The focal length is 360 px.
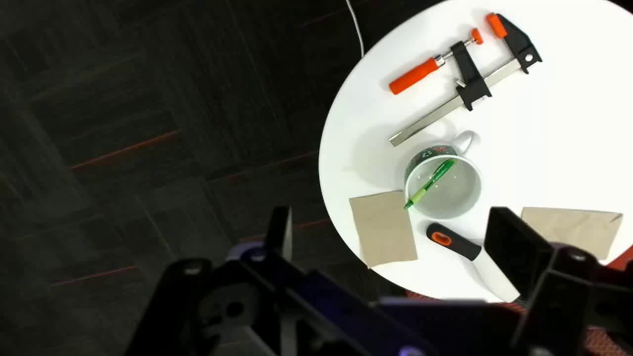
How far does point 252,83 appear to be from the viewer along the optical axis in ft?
4.480

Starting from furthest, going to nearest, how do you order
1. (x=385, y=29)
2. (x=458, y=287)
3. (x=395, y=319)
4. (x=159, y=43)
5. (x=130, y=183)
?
(x=130, y=183) → (x=159, y=43) → (x=385, y=29) → (x=458, y=287) → (x=395, y=319)

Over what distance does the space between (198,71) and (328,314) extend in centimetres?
144.1

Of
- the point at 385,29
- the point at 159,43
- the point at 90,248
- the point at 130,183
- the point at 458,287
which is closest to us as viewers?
the point at 458,287

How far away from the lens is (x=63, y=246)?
1.878 m

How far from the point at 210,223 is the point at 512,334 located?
1.690 meters

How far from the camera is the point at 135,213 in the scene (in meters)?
1.720

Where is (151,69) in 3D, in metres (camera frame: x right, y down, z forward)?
(-0.647, -0.422, 1.397)

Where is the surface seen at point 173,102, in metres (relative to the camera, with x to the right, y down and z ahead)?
(-0.581, -0.306, 1.444)

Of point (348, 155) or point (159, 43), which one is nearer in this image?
point (348, 155)

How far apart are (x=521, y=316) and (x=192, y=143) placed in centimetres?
154.5

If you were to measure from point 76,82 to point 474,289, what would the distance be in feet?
5.266

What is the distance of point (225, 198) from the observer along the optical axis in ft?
5.259

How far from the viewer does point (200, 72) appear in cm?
137.5

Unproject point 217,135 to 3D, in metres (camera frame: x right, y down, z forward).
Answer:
(-0.416, -0.179, 1.478)

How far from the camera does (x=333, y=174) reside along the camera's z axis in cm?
68.3

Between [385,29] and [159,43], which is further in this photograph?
[159,43]

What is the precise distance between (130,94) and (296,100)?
2.221 ft

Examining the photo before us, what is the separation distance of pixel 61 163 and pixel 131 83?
572 millimetres

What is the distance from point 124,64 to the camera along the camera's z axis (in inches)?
55.17

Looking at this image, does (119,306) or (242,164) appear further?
(119,306)

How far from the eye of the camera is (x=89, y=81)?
4.763ft

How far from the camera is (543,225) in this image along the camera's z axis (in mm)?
667
